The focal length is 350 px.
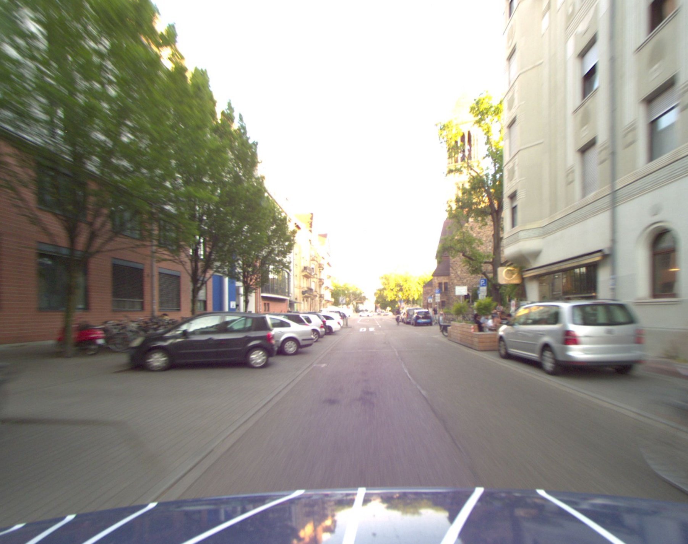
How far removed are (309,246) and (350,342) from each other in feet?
165

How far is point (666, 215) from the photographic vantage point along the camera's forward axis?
8977 millimetres

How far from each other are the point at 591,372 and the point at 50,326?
17473 mm

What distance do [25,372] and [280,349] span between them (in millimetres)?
6635

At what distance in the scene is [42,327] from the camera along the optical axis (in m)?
13.3

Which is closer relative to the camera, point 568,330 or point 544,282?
point 568,330

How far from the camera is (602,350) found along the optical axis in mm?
6386

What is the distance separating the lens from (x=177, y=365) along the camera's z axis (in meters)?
8.96

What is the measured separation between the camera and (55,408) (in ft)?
19.5

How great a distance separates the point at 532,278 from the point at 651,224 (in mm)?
7185

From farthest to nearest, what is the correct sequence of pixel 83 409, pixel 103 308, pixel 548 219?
pixel 103 308 > pixel 548 219 > pixel 83 409

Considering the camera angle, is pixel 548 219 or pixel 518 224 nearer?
pixel 548 219

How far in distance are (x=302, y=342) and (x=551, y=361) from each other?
810cm

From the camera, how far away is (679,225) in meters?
8.57

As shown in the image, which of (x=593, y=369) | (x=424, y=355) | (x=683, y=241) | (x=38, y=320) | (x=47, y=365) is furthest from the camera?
(x=38, y=320)

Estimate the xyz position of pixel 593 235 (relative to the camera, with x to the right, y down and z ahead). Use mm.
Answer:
(8812, -1233, 12003)

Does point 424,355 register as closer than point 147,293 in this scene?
Yes

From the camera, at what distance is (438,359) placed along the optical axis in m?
11.2

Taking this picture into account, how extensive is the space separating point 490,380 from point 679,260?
5914 mm

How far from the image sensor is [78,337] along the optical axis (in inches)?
417

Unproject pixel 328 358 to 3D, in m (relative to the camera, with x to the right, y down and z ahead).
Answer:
(-0.53, 3.21, 12.59)

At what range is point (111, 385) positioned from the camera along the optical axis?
7.63 meters

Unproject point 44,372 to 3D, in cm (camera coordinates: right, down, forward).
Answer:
(-746, 255, 892)
